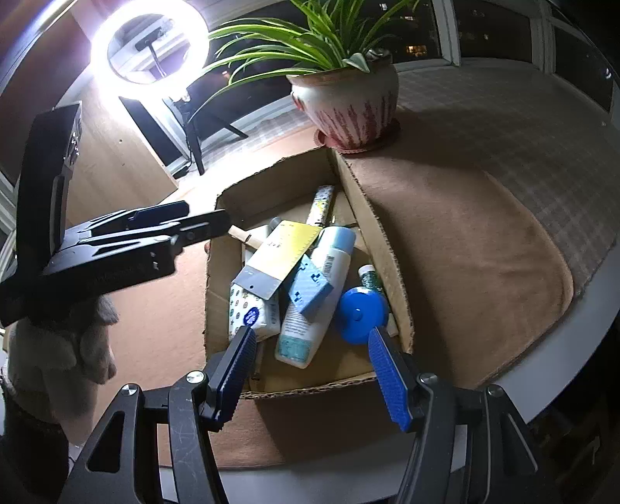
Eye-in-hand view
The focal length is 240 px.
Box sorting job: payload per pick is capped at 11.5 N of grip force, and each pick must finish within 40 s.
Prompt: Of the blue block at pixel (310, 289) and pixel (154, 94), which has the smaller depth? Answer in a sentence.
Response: The closer one is the blue block at pixel (310, 289).

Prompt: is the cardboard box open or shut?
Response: The cardboard box is open at the top, with its contents visible.

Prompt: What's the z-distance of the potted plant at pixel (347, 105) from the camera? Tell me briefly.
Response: Around 25.0 centimeters.

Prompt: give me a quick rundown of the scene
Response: A cardboard box of mixed small items, including a white bottle and a blue round object, sits on a brown mat on a table. A potted plant and a glowing ring light are behind it, with dark windows in the background. Gripper jaws with blue tips reach in from the bottom, and a gloved hand with another black gripper device is on the left.

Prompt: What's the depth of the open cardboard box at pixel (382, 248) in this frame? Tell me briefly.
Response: 19.5 centimeters or so.

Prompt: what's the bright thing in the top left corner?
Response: It's a lit ring light on a stand.

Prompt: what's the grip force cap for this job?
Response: 11.5 N

